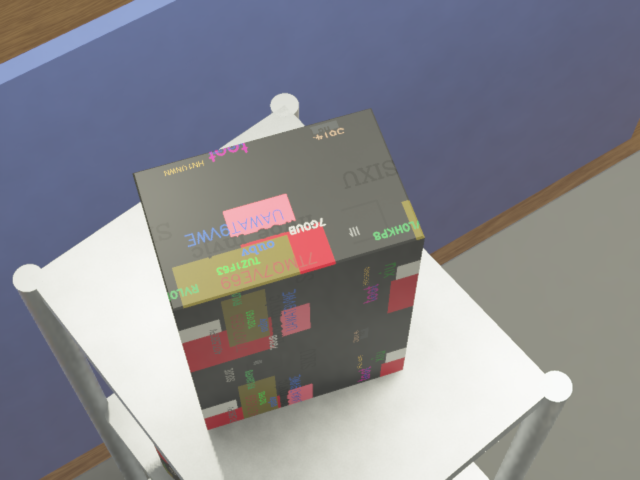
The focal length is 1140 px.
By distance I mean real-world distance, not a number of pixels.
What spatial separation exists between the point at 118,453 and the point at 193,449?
0.321 m

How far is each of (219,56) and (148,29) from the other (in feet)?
0.368

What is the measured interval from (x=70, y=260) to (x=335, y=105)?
779 millimetres

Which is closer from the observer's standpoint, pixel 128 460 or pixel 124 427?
pixel 124 427

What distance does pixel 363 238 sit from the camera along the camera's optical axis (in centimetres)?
45.9

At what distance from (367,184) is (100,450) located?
1414 mm

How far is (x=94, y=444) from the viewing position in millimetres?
1783

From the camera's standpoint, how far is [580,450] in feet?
3.337

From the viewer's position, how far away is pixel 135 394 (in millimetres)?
587

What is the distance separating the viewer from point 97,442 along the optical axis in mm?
1784

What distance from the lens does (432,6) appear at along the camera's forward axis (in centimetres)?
131.1

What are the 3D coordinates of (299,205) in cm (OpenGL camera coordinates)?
(-0.8, 1.4, -46.7)

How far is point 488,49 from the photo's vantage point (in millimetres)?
1473

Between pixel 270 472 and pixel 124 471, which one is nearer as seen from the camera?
pixel 270 472

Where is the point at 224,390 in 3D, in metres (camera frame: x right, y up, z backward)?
(-0.045, -0.071, -0.537)

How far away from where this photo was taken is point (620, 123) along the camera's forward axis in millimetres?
1962
